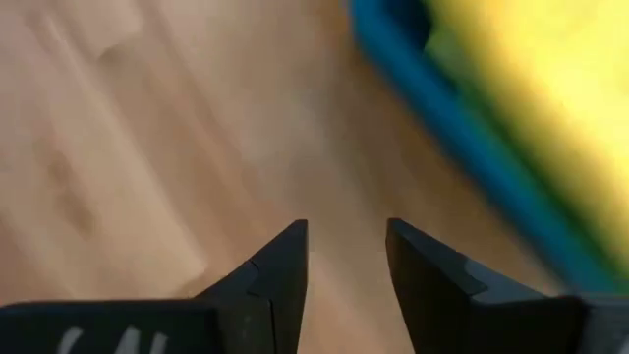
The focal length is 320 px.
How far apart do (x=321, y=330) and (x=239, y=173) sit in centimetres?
10.8

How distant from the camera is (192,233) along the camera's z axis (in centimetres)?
19.3

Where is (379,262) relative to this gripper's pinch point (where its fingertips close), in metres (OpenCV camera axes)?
(0.026, 0.032, 0.082)

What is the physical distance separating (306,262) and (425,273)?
36mm

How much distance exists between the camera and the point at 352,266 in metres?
0.192

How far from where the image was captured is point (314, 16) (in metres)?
0.186

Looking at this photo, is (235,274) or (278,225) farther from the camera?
(278,225)

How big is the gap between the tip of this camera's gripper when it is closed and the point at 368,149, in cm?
8.9

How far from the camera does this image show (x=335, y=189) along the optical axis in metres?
0.190

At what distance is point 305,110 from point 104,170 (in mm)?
128

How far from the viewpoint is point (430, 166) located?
188 mm

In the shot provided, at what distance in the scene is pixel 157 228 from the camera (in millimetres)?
193

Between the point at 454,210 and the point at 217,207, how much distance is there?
14.2 cm

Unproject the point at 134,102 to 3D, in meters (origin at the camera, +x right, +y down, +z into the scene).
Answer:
(-0.111, -0.046, 0.191)

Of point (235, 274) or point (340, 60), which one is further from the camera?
point (340, 60)

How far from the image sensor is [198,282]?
194mm

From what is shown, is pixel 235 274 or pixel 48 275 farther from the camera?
pixel 48 275

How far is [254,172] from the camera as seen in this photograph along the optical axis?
0.191m

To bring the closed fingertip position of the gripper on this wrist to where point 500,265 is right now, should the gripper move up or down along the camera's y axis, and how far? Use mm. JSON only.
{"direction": "down", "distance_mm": 34}

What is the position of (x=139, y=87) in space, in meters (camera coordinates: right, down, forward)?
(-0.108, -0.055, 0.190)

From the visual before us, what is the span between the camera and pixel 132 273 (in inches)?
7.67

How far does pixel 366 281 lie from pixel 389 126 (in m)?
0.094

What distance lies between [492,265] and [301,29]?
181mm

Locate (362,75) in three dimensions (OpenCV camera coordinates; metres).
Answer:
(0.026, -0.061, 0.187)

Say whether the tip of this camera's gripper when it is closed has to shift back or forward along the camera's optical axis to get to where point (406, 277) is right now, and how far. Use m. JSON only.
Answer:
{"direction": "back", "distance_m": 0.022}
